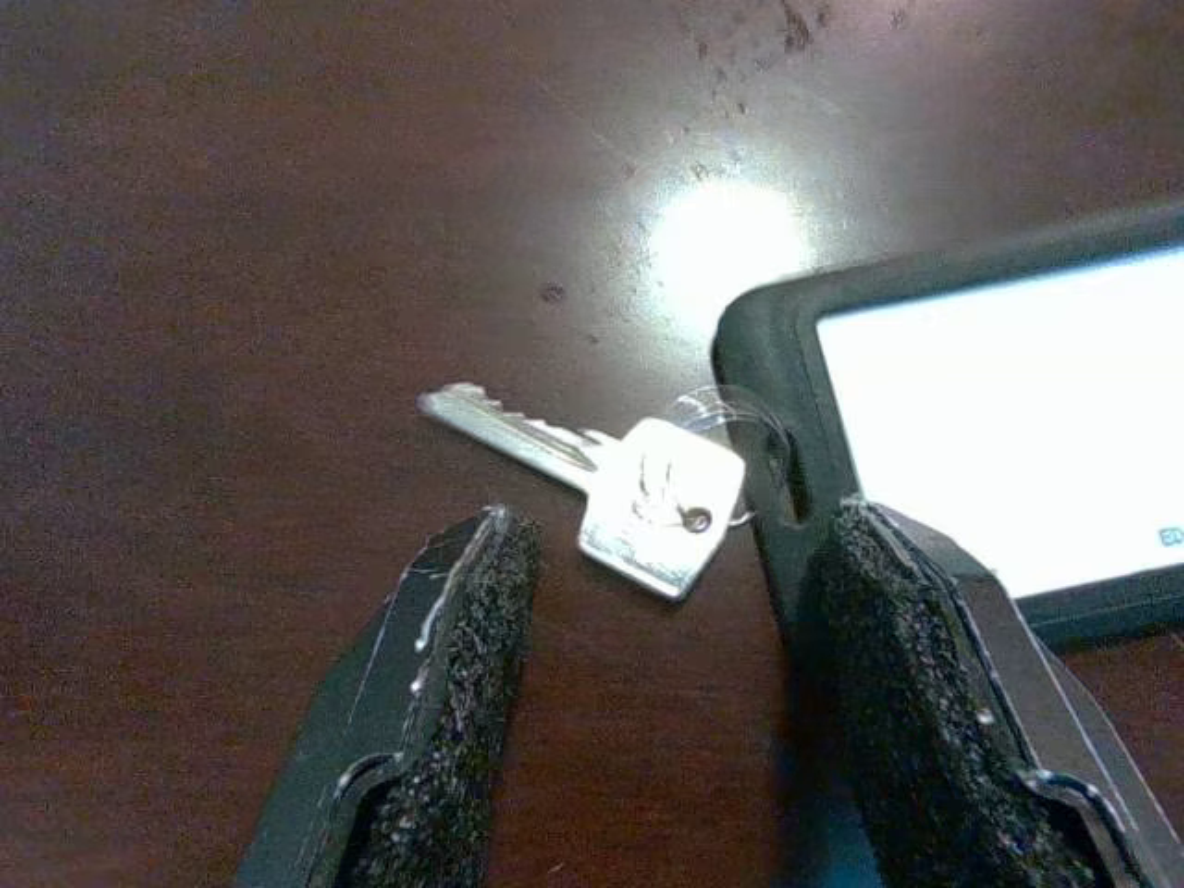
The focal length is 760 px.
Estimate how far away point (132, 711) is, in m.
0.109
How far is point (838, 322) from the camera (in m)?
0.118
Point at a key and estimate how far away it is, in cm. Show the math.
Location: (663, 485)
Edge pixels: (436, 392), (722, 536)
Apparent span = √((722 - 436)² + (536 - 392)²) = 320 px
Real span ≈ 5.1 cm
Depth = focal length × real span / apparent span = 760 × 5.1 / 320 = 12.1 cm
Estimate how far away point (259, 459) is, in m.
0.121
